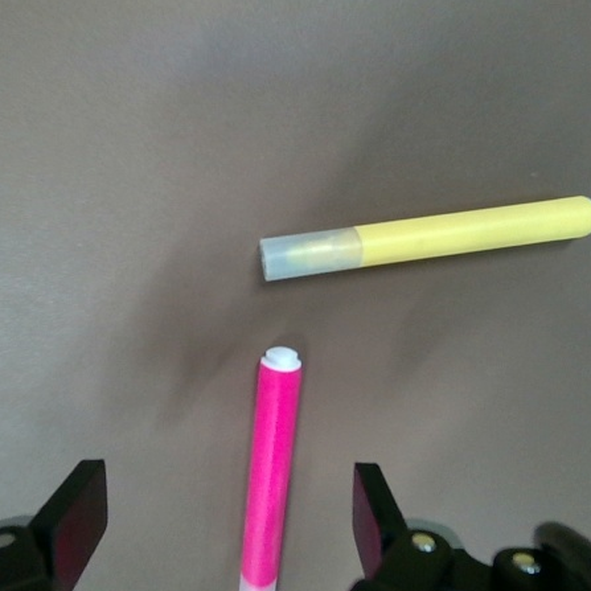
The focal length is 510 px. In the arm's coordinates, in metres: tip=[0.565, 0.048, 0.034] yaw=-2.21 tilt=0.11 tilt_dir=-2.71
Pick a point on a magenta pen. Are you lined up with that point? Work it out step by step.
Magenta pen: at (273, 484)
Going straight down, the gripper lands at: (229, 428)
Offset right in the image ≈ 0.017 m
Offset up in the image ≈ -0.022 m
Image right, in the arm's axes = (cos(yaw), sin(yaw)) = (cos(-2.21), sin(-2.21)) = (-0.597, -0.803)
Image up, in the arm's axes = (-sin(yaw), cos(yaw)) = (0.803, -0.597)
Move = offset right · image right + offset up · image up = 0.017 · (-0.597, -0.803) + (-0.022) · (0.803, -0.597) = (-0.028, -0.001) m
Target = tip + move = (0.565, 0.048) + (-0.028, -0.001) = (0.537, 0.047) m
Distance to move = √((-0.028)² + (-0.001)²) = 0.028 m
Lined up (within 0.02 m)? 0.028 ≥ 0.02, so no
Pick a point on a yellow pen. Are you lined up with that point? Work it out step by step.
Yellow pen: at (434, 237)
Going straight down, the gripper lands at: (229, 428)
Offset right in the image ≈ 0.079 m
Offset up in the image ≈ 0.075 m
Image right, in the arm's axes = (cos(yaw), sin(yaw)) = (cos(-2.21), sin(-2.21)) = (-0.597, -0.803)
Image up, in the arm's axes = (-sin(yaw), cos(yaw)) = (0.803, -0.597)
Move = offset right · image right + offset up · image up = 0.079 · (-0.597, -0.803) + 0.075 · (0.803, -0.597) = (0.013, -0.108) m
Target = tip + move = (0.565, 0.048) + (0.013, -0.108) = (0.578, -0.060) m
Distance to move = √(0.013² + (-0.108)²) = 0.109 m
Lined up (within 0.02 m)? 0.109 ≥ 0.02, so no
